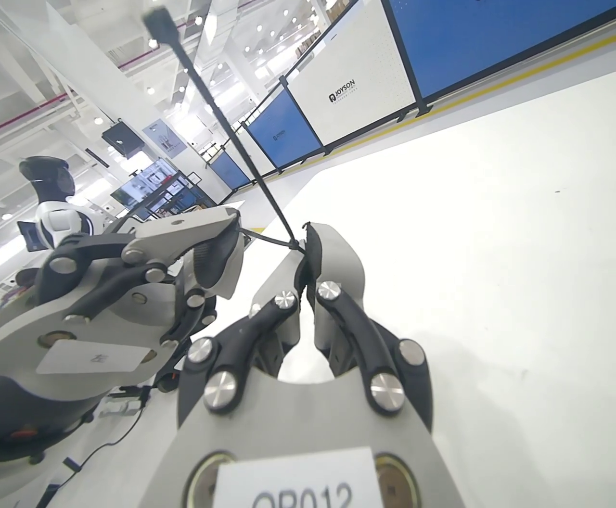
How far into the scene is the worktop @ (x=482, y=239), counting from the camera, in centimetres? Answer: ~21.9 cm
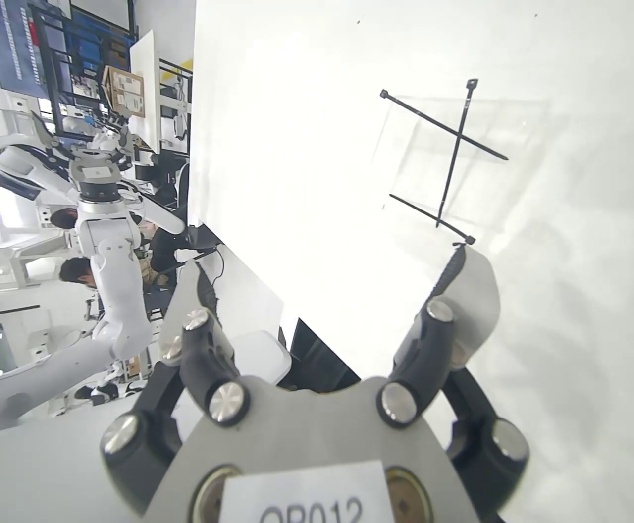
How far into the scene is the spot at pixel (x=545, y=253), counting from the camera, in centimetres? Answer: ~14.5 cm
